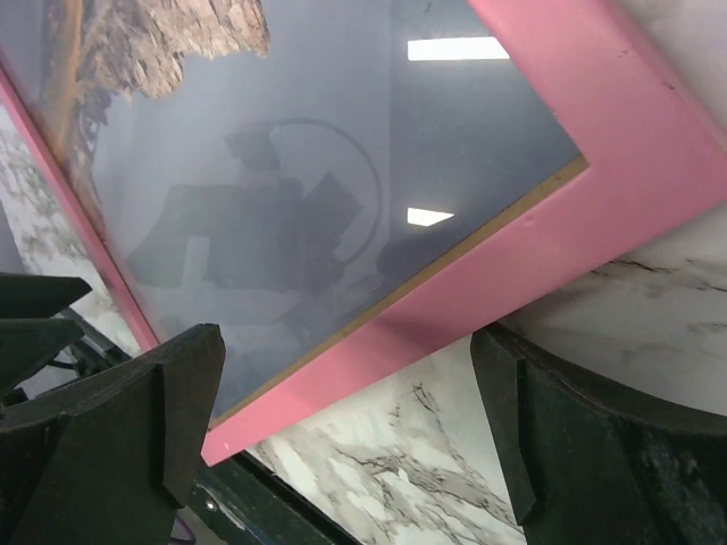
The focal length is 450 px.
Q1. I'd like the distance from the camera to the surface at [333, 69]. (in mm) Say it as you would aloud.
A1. one hundred fifty-five millimetres

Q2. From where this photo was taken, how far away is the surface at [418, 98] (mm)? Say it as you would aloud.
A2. one hundred thirty-eight millimetres

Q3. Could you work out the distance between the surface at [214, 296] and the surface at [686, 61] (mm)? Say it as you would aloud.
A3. two hundred thirty-six millimetres

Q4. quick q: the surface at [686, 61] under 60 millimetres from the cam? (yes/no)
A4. no

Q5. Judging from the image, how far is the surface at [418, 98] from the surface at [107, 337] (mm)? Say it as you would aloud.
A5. four hundred twenty-eight millimetres

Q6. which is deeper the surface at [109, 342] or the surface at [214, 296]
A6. the surface at [109, 342]

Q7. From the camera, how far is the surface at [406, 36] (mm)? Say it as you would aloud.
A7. one hundred thirty-four millimetres

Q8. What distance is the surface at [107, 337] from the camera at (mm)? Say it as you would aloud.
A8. four hundred forty-three millimetres

